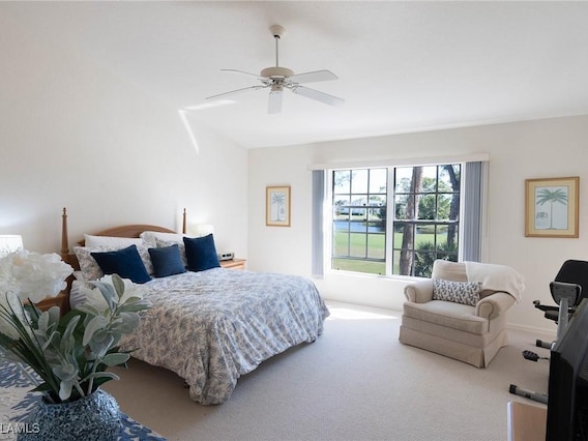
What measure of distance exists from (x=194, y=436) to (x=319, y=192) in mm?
3809

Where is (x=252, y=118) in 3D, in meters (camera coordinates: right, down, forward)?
(-0.59, -1.45, 4.88)

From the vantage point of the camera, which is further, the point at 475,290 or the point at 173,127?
the point at 173,127

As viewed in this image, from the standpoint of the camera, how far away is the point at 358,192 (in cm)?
525

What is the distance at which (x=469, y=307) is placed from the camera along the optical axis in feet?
11.2

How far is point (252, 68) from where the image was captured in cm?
342

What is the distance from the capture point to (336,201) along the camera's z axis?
5464mm

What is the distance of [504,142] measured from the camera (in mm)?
4089

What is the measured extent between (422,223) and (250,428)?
3530 mm

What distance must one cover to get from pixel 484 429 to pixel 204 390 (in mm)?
1908

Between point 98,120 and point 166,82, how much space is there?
880 mm

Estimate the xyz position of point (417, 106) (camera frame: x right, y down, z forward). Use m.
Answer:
(1.43, -1.32, 3.91)

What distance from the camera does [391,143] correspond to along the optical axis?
191 inches

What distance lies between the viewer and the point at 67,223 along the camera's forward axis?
372 centimetres

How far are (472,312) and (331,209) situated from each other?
267cm

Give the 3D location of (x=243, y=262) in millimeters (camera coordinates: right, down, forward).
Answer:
(-783, 657, 5387)

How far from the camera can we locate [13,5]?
307 centimetres

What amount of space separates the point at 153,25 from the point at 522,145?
412cm

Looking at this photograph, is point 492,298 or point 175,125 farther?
point 175,125

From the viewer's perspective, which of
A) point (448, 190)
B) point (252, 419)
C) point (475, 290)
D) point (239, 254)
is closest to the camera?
point (252, 419)

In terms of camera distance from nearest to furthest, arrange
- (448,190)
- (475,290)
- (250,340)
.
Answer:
(250,340) < (475,290) < (448,190)

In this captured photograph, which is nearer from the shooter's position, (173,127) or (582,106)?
(582,106)

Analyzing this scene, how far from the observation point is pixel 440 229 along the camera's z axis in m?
4.62
